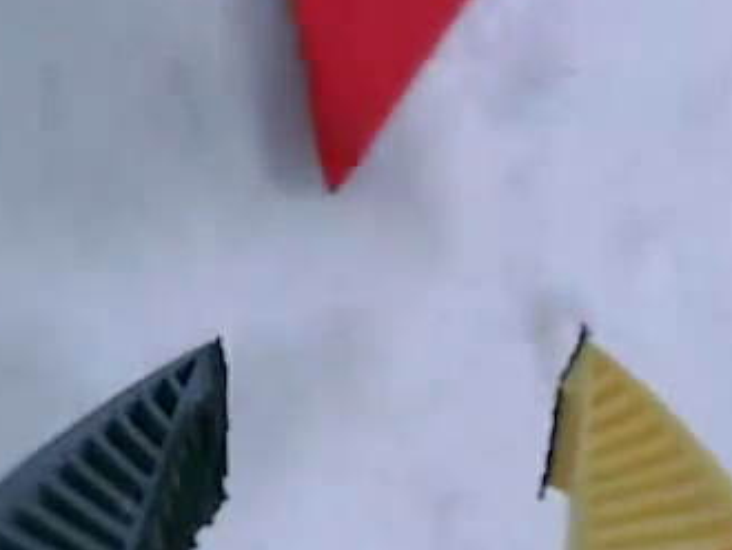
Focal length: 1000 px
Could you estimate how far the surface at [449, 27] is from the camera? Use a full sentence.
From the lens, the surface at [449, 27] is about 0.144 m away.

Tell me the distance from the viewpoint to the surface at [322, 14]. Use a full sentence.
Looking through the camera, the surface at [322, 14] is about 0.146 m away.

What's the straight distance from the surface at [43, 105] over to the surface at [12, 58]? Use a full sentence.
distance from the surface at [43, 105] to the surface at [12, 58] is roughly 0.008 m

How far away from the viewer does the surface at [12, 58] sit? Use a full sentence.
The z-distance from the camera to the surface at [12, 58] is 0.147 m.

